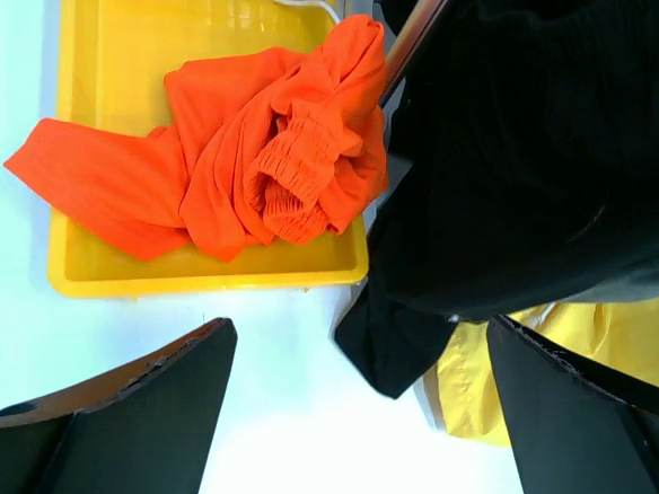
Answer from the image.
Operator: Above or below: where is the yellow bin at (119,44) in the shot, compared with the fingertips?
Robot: Above.
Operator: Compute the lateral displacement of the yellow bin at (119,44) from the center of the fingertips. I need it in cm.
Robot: Left by 24.0 cm.
